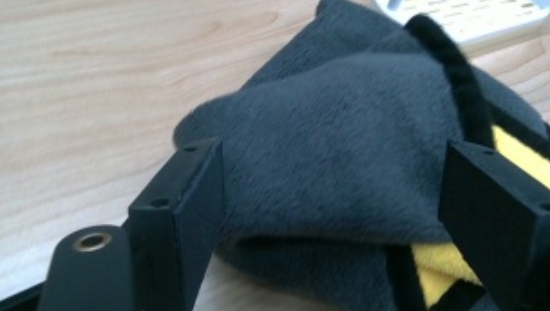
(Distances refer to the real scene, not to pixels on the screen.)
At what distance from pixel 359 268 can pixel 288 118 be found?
55 mm

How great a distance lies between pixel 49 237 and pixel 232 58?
0.136m

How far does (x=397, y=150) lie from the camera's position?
0.121 m

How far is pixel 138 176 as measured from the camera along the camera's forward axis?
0.182 meters

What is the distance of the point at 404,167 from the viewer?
0.384 ft

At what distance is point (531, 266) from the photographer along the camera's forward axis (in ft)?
0.218

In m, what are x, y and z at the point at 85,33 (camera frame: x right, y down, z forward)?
(-0.113, -0.074, 0.239)

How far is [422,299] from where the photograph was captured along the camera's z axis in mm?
127

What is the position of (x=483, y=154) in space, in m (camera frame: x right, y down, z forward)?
(0.049, 0.000, 0.089)

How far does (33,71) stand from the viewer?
0.708 ft

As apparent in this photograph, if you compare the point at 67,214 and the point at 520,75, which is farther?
the point at 520,75

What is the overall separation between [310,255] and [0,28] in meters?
0.228

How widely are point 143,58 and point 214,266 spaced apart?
13.4 cm

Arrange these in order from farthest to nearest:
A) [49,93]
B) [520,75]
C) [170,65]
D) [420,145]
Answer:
1. [520,75]
2. [170,65]
3. [49,93]
4. [420,145]

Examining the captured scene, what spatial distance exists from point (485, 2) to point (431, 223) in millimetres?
258

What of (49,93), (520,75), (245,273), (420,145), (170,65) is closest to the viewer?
(420,145)

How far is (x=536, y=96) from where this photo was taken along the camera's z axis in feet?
0.815

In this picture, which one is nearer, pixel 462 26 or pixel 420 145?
pixel 420 145

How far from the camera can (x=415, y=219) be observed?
110mm

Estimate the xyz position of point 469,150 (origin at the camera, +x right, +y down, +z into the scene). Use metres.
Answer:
(0.046, -0.001, 0.090)

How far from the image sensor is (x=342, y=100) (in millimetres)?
133

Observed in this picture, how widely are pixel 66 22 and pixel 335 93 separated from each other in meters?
0.194

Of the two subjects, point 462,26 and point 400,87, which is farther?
point 462,26
